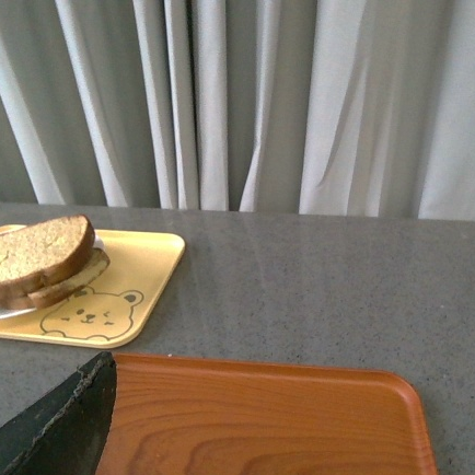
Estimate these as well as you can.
Along the gripper's forward direction, how far do the fingertips have left to the wooden tray seen at 218,442, in cm? Reply in plain English. Answer: Depth-wise, along the approach, the wooden tray seen at 218,442 lies in front of the fingers by 15.6 cm.
In the gripper frame, what is the left/right and up/down move toward the wooden tray seen at 218,442, in cm? Reply in plain English. Answer: To line the gripper up with the wooden tray seen at 218,442, it should move 4.2 cm to the left and 22.7 cm down.
